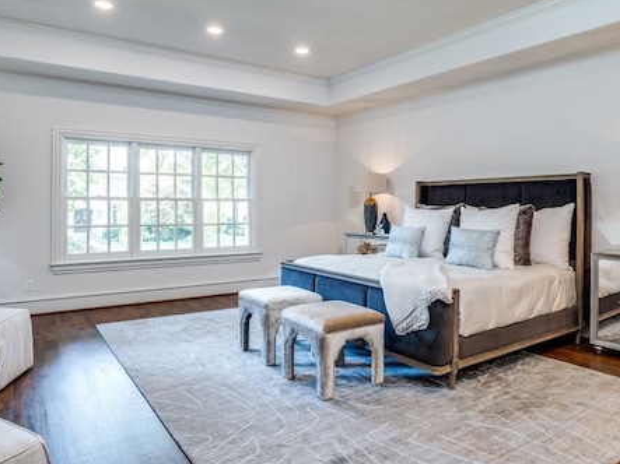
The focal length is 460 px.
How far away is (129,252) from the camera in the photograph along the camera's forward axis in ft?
18.4

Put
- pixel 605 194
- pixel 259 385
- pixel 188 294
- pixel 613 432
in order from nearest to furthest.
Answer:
pixel 613 432 < pixel 259 385 < pixel 605 194 < pixel 188 294

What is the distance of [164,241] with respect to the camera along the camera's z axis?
589cm

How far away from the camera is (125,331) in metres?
4.36

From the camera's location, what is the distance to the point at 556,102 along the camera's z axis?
435 cm

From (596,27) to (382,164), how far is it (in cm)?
313

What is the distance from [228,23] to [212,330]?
2.92 metres

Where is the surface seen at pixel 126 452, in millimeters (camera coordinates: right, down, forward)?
(-892, 1069, 2266)

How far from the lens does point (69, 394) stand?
2928 mm

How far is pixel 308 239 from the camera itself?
703 cm

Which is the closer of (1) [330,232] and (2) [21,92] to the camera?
(2) [21,92]

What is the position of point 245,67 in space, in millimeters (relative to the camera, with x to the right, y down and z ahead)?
(-794, -2031, 5583)

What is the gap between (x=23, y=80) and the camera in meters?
4.87

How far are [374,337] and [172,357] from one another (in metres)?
1.65

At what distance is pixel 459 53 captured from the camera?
4.55m

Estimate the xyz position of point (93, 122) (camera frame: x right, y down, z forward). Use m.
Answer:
(-2.52, -1.28, 5.27)

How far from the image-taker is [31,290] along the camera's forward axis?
5.02 meters

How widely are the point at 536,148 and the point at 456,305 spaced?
8.00 ft

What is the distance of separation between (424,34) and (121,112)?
3.57m

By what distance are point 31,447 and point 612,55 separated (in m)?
4.83

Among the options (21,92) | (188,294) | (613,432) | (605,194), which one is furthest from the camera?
(188,294)

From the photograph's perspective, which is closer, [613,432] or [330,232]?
[613,432]

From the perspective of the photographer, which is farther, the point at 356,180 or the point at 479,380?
the point at 356,180
